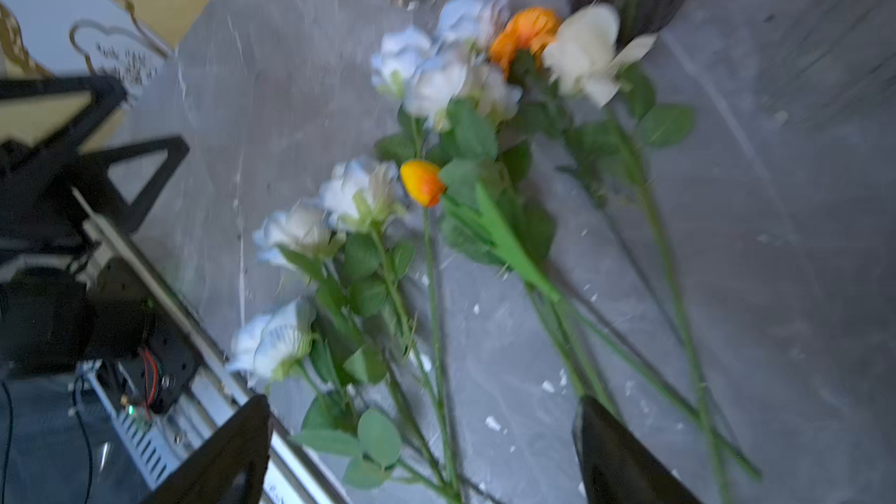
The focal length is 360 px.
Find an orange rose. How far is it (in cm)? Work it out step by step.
Position in the image: (534, 24)
Edge pixels: (505, 26), (540, 53)
Size in pixels = sqrt((540 - 505)^2 + (53 - 26)^2) = 44 px
Actual size: about 4.0 cm
Depth = focal length * actual size / size in pixels = 360 * 4.0 / 44 = 32.7 cm
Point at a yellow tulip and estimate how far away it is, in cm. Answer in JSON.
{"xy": [421, 179], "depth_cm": 33.0}
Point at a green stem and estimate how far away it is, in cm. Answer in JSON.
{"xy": [424, 480], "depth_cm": 29.7}
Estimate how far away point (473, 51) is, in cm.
35.1
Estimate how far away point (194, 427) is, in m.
0.367
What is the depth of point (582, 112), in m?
0.352
